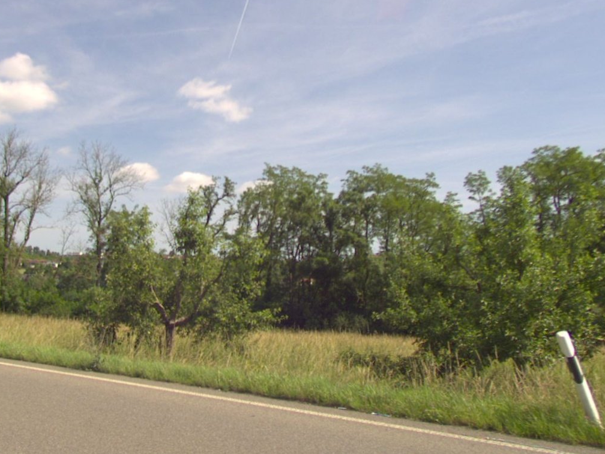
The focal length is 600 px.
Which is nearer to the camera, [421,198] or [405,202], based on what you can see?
[405,202]

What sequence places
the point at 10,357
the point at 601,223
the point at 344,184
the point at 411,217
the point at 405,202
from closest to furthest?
the point at 10,357
the point at 601,223
the point at 405,202
the point at 411,217
the point at 344,184

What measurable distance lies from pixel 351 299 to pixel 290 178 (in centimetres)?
1260

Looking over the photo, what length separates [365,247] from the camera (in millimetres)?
51932

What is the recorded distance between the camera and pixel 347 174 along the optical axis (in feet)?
202

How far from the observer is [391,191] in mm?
56882

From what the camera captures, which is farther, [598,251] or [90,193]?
[90,193]

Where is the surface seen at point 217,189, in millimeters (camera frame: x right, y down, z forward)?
(-8746, -3764, 61643)

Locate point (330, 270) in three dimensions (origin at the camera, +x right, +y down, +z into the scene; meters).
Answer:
(2.32, 3.72, 53.92)

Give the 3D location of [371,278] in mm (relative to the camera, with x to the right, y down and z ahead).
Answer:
(6189, 4692, 57690)

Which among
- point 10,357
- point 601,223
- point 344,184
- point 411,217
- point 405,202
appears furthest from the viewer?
point 344,184

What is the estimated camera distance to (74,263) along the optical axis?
5092 cm

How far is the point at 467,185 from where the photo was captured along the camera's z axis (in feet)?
181

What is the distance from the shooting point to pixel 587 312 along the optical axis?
12.4 m

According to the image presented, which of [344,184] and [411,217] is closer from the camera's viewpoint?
[411,217]

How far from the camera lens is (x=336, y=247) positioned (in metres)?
58.8

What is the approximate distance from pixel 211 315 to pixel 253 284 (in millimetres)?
1472

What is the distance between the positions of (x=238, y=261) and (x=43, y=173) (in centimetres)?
5325

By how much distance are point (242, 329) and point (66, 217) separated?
41360 mm

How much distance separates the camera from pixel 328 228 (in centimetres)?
5822

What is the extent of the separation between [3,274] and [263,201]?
25708 millimetres

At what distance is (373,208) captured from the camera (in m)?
53.8

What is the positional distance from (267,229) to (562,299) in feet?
99.9
